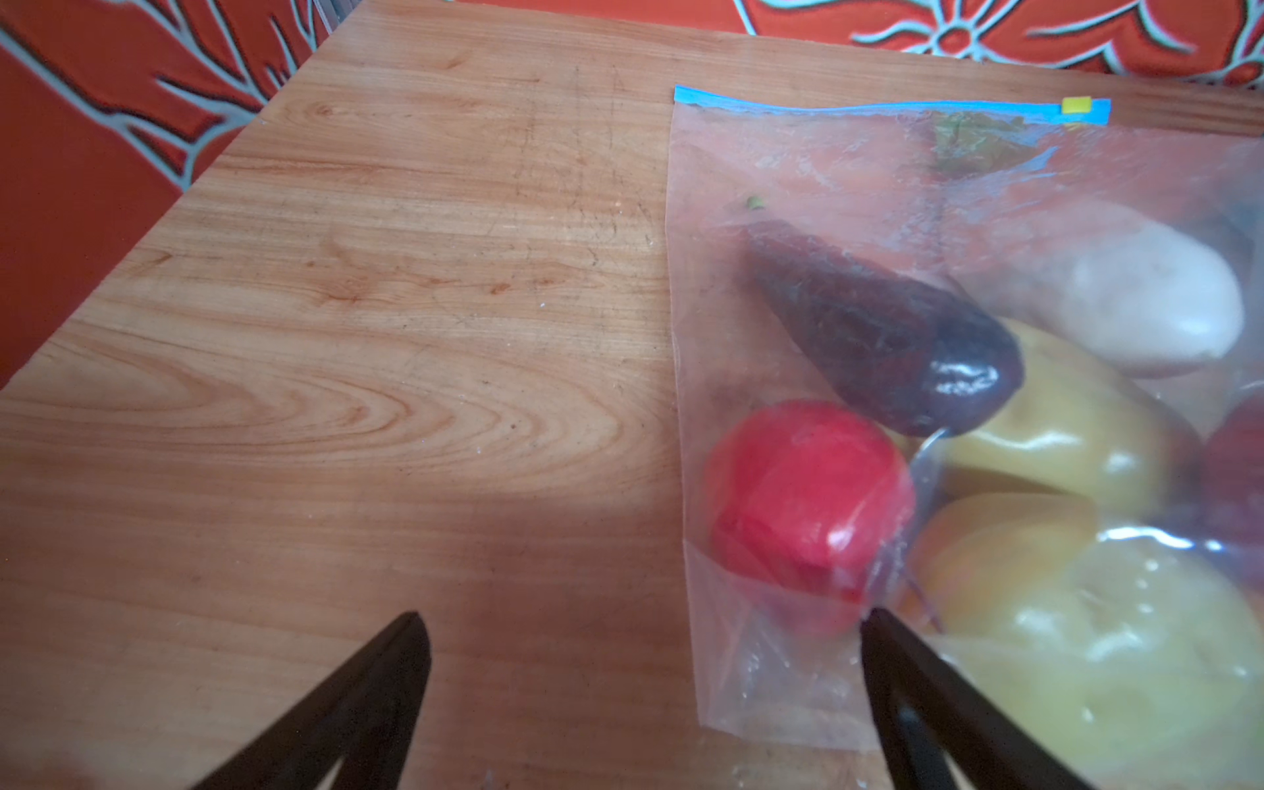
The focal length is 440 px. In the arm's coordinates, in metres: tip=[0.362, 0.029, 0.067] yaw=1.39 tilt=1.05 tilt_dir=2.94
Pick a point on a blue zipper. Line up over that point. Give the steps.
Blue zipper: at (889, 107)
Spot straight below the gripper: (633, 654)
Error right in the image ≈ 0.177 m
Error up in the image ≈ 0.305 m
Image right, in the arm's axes = (cos(yaw), sin(yaw)) = (cos(1.39), sin(1.39)) = (0.180, 0.984)
Image up, in the arm's axes = (-sin(yaw), cos(yaw)) = (-0.984, 0.180)
Move = error right · image right + error up · image up = 0.177 · (0.180, 0.984) + 0.305 · (-0.984, 0.180) = (-0.268, 0.229) m
New position = tip + move = (0.362, 0.029) + (-0.268, 0.229) = (0.094, 0.258) m
Distance to move = √((-0.268)² + 0.229²) = 0.353 m
Lined up to begin with (within 0.02 m)? 0.353 ≥ 0.02, so no
